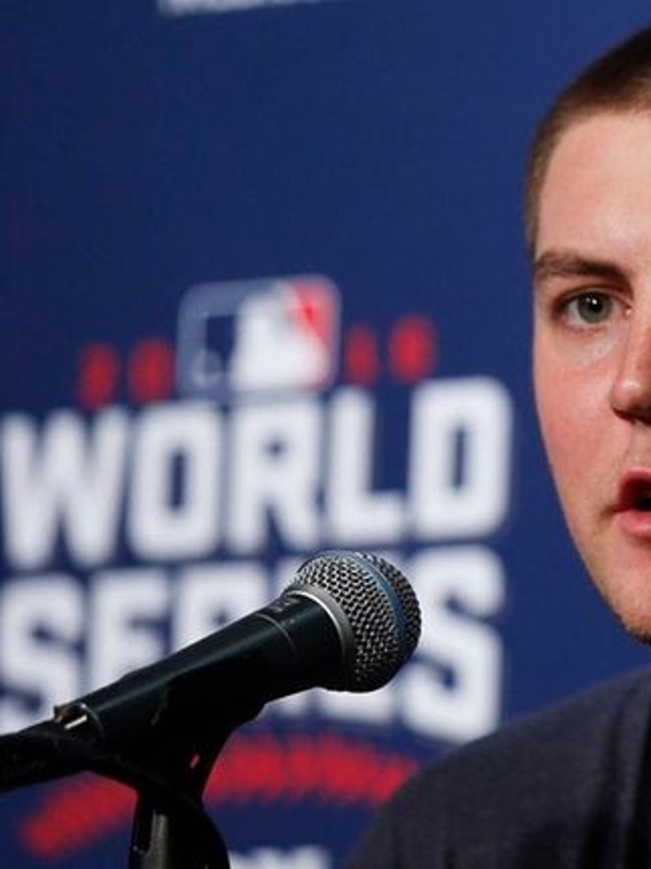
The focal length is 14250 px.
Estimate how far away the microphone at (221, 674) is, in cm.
451.4
